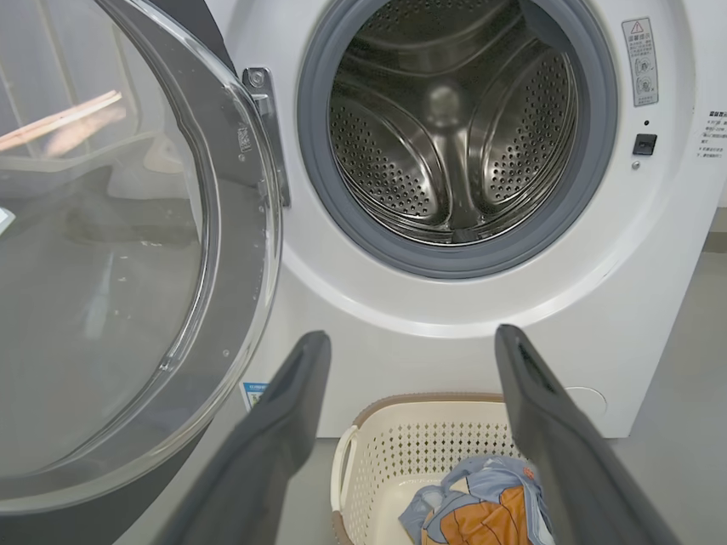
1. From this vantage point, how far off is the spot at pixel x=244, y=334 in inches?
approximately 12.6 inches
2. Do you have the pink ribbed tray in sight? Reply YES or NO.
NO
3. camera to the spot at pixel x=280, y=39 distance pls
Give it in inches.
approximately 15.4 inches
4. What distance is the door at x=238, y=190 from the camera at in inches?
approximately 12.7 inches
